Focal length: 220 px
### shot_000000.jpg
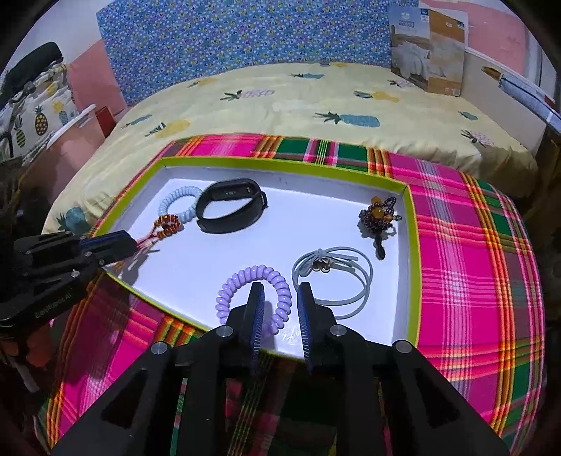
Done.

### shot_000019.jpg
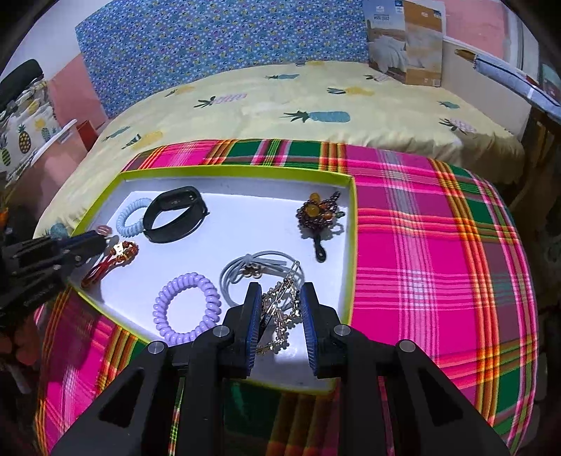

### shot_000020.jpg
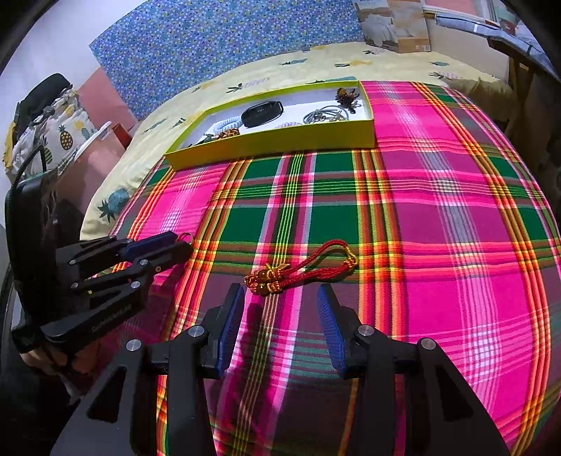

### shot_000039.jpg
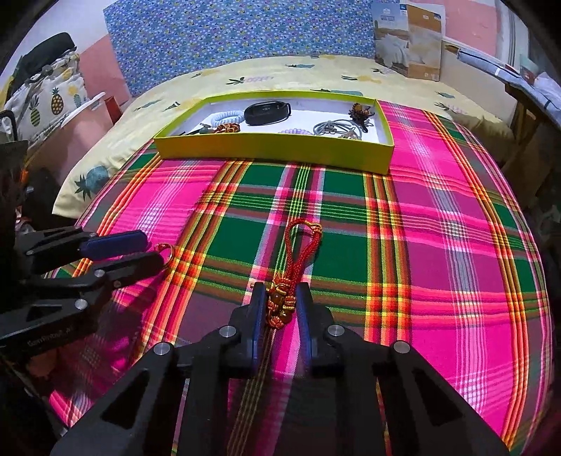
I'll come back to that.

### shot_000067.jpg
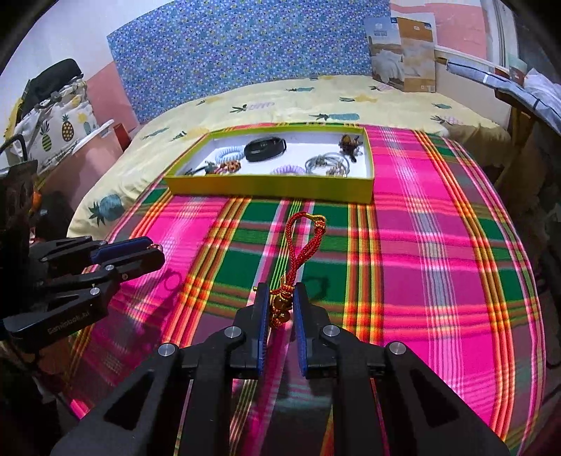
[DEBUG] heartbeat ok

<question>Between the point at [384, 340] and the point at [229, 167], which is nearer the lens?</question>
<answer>the point at [384, 340]</answer>
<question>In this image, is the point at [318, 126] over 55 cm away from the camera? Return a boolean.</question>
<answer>false</answer>
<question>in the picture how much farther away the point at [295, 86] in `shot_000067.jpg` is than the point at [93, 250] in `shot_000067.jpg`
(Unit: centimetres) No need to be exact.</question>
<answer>94 cm</answer>
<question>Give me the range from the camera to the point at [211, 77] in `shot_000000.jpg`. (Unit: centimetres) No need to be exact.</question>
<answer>92 cm</answer>
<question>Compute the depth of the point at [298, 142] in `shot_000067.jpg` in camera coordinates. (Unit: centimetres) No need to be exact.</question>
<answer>34 cm</answer>
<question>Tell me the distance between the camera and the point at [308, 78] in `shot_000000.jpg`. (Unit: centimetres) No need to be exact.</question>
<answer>78 cm</answer>
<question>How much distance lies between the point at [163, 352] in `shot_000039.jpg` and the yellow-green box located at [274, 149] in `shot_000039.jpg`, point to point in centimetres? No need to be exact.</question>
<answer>19 cm</answer>
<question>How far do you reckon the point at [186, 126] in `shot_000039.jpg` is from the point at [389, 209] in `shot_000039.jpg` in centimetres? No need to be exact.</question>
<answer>30 cm</answer>
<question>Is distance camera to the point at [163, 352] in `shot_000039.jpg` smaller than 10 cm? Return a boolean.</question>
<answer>true</answer>
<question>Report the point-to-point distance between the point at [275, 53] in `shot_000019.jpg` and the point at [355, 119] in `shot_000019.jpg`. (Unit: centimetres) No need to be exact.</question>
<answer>91 cm</answer>
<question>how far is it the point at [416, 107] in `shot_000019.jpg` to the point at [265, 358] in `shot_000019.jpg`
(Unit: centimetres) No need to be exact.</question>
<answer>83 cm</answer>
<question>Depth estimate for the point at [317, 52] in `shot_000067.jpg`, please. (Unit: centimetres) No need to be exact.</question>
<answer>103 cm</answer>
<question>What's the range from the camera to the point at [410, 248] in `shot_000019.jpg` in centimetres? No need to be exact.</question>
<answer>15 cm</answer>
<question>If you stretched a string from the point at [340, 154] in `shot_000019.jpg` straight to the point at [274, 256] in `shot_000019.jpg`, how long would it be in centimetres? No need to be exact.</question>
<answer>15 cm</answer>
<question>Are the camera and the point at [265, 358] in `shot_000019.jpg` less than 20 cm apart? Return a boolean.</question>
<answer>true</answer>
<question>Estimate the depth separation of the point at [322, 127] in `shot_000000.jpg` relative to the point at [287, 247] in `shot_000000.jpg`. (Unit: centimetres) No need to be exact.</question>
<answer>27 cm</answer>
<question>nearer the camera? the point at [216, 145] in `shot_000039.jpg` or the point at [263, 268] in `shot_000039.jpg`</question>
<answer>the point at [263, 268] in `shot_000039.jpg`</answer>
